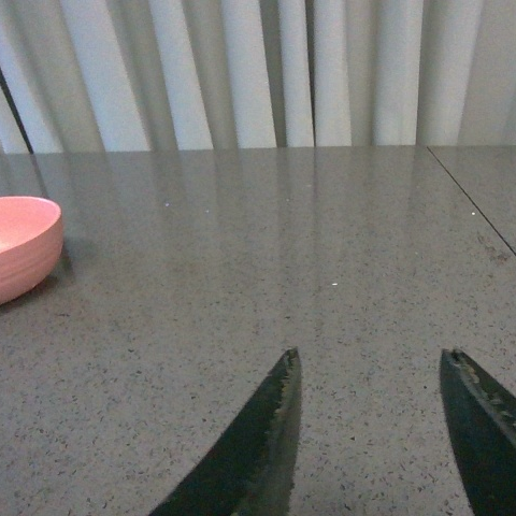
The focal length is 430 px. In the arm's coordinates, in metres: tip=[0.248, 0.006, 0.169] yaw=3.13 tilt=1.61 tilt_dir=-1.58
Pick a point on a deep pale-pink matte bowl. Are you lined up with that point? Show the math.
Deep pale-pink matte bowl: at (17, 228)
Where the gripper would land if it went straight down: below the image
Gap right in the image: about -0.295 m
Gap up in the image: about 0.288 m
Image right, in the arm's axes = (cos(yaw), sin(yaw)) = (cos(3.13), sin(3.13)) = (-1.000, 0.012)
Image up, in the arm's axes = (-sin(yaw), cos(yaw)) = (-0.012, -1.000)
Move = gap right * image right + gap up * image up = -0.295 * (-1.000, 0.012) + 0.288 * (-0.012, -1.000) = (0.292, -0.292) m
New position = tip + move = (0.248, 0.006) + (0.292, -0.292) = (0.540, -0.286) m
Distance to move = sqrt(0.292^2 + (-0.292)^2) = 0.413 m
Lined up (within 0.02 m)? 0.413 >= 0.02, so no
